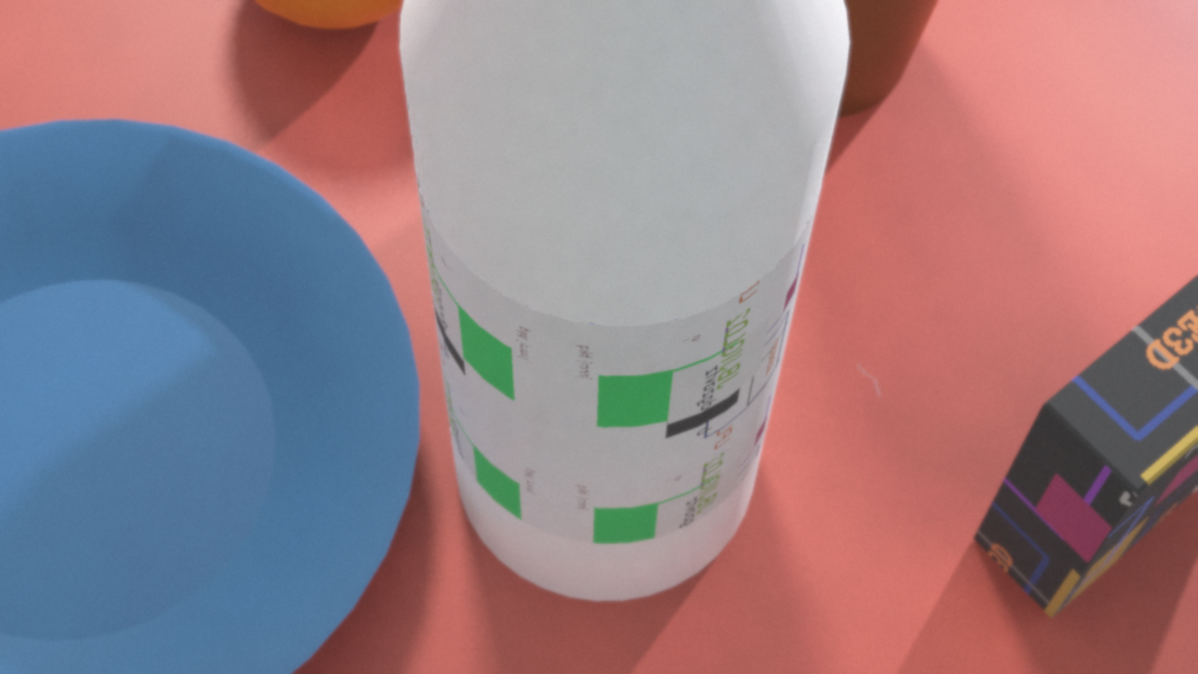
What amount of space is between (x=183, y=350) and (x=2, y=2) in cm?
12.8

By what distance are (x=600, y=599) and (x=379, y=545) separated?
5.7 cm

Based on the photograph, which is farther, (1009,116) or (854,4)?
(1009,116)

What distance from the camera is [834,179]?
53.7cm

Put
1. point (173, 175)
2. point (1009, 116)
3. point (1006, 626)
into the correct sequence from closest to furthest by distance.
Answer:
point (1006, 626), point (173, 175), point (1009, 116)

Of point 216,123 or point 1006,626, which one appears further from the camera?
point 216,123

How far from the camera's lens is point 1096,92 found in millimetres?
551

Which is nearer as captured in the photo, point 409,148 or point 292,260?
point 292,260

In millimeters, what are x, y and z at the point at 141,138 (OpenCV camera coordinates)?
(-119, -52, 514)

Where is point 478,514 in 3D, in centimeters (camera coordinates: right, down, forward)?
(-2.9, 4.3, 47.4)

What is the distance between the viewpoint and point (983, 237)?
0.530 m

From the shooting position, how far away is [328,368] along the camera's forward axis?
497 mm

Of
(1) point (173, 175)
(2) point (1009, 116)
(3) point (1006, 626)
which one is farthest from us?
(2) point (1009, 116)

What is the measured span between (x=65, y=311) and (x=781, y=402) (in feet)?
0.613

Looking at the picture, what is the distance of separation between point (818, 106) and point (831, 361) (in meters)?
0.197

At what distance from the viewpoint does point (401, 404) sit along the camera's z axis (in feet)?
1.578

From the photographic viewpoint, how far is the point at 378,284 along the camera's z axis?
19.48 inches

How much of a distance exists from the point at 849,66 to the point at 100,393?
0.693ft

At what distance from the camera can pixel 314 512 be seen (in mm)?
480

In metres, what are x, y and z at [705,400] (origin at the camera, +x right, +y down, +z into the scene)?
(0.021, 0.012, 0.387)

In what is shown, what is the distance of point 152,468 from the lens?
0.492m

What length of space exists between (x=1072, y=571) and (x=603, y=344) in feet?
0.518

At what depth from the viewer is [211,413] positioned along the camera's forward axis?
0.499 m
